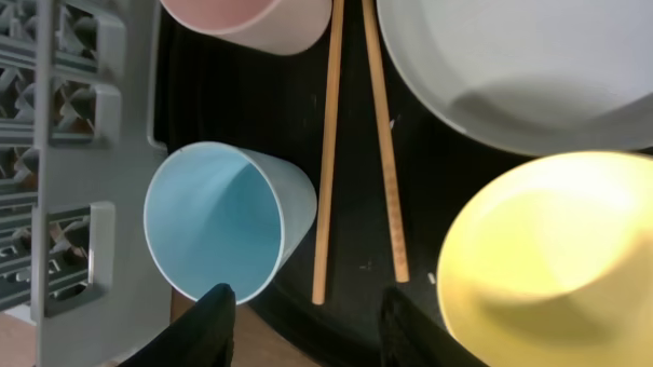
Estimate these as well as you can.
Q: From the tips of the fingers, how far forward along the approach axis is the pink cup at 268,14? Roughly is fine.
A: 4 inches
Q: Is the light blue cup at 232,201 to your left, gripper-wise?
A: yes
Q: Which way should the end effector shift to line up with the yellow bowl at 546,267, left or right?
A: right
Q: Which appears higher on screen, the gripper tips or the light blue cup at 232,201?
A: the light blue cup at 232,201
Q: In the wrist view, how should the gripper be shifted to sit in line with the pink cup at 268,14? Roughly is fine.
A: left 1 inch / up 3 inches
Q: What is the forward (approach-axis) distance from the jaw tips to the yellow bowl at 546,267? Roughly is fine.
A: 3 inches
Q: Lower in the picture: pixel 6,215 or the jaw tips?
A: the jaw tips
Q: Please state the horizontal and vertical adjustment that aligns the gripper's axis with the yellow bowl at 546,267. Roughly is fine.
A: right 5 inches, then down 2 inches
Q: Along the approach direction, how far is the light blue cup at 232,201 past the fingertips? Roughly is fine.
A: 5 inches
